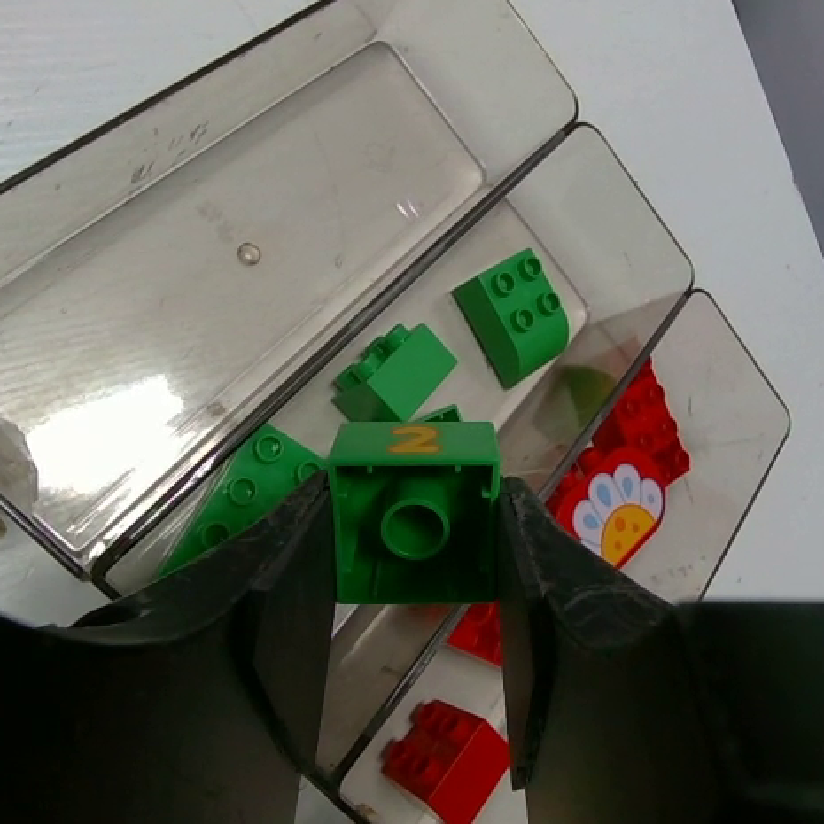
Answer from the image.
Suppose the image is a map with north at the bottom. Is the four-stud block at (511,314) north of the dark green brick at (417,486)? No.
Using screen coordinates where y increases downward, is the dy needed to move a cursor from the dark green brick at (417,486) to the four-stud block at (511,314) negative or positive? Negative.
